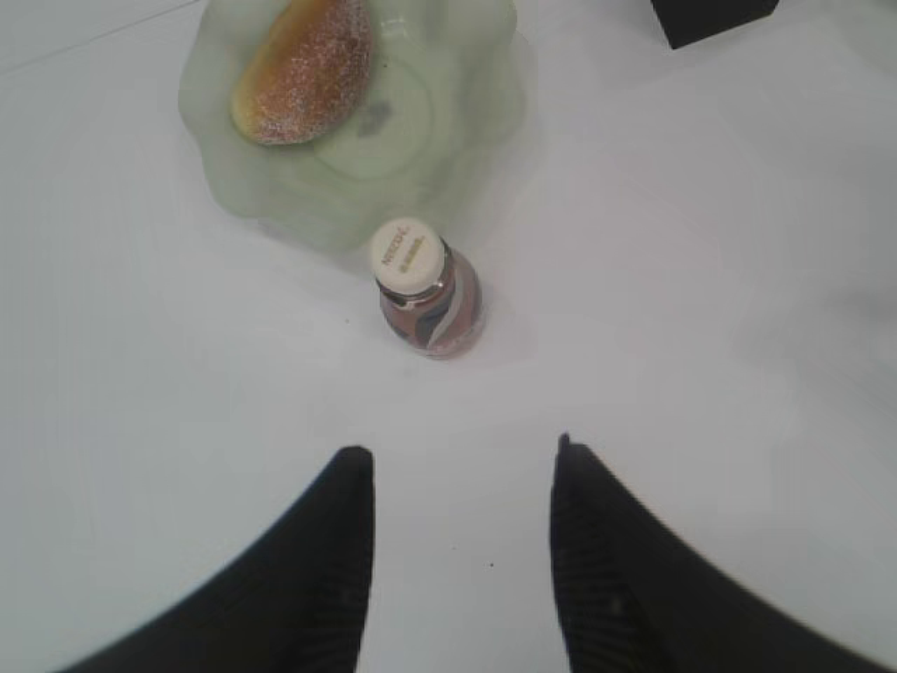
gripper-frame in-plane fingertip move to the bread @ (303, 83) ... left: 9.4 cm / up: 5.2 cm
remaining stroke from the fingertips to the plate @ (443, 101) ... 39.8 cm
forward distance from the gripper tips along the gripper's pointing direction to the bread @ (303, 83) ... 34.9 cm
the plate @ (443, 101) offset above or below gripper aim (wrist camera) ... up: 3.8 cm
